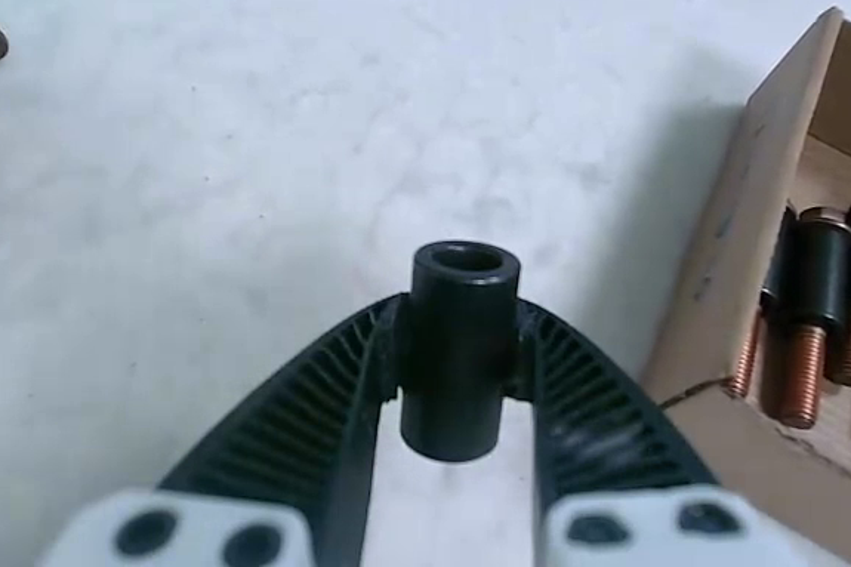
* **estimated width of the black sleeve:** 2.0 cm
* **physical length of the black sleeve:** 4.2 cm
* **viewer distance to the black sleeve:** 12.0 cm
